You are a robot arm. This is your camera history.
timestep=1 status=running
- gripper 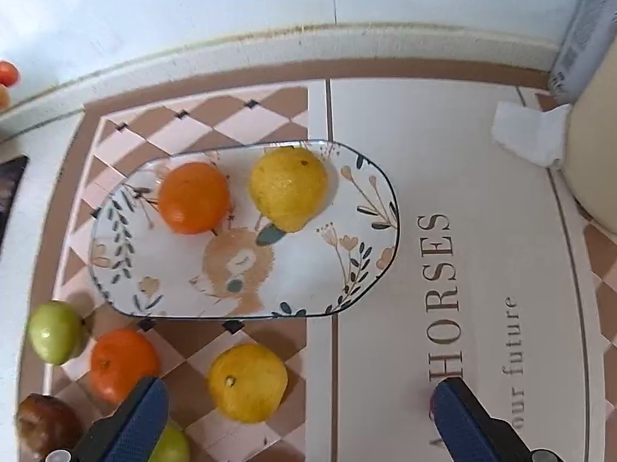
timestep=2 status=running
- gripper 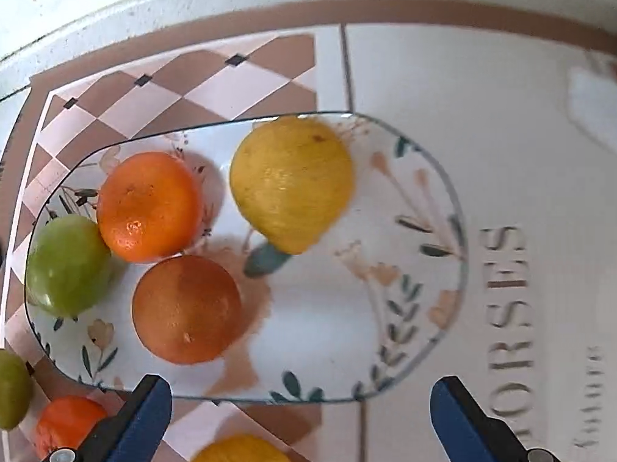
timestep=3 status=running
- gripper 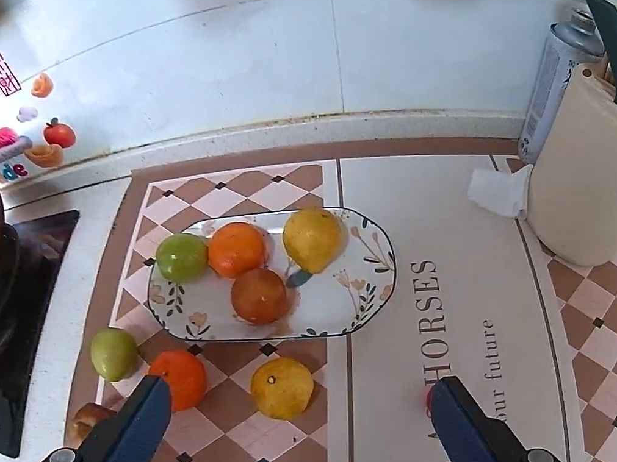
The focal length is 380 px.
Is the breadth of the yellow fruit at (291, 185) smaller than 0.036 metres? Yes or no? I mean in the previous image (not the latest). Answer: No.
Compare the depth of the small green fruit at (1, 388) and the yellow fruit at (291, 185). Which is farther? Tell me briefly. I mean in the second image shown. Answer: The small green fruit, I'd say.
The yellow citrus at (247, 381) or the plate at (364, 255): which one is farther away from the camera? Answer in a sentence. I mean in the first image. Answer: The plate is the more distant one.
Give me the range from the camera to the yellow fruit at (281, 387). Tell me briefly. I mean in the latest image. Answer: Roughly 0.312 metres from the viewpoint.
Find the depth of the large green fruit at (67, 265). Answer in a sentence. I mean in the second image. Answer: Its depth is about 0.182 metres.
